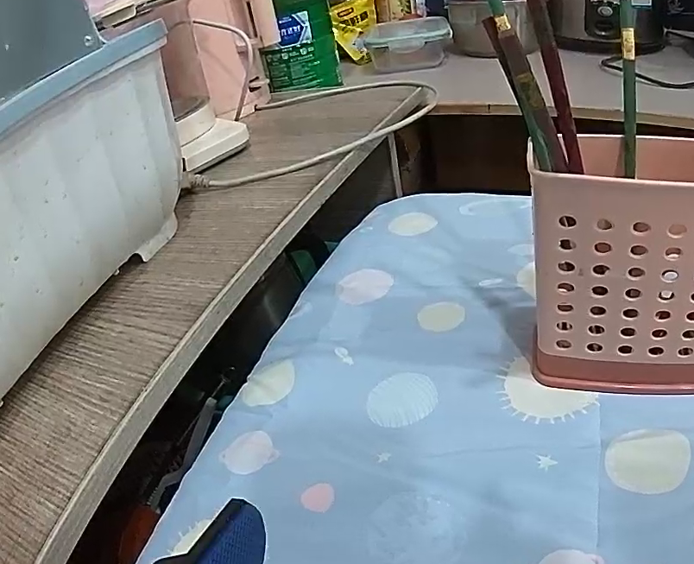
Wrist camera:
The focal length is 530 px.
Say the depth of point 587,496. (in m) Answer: Roughly 0.244 m
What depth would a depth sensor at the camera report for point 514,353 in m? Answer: Roughly 0.343 m
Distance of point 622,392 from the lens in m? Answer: Roughly 0.291 m
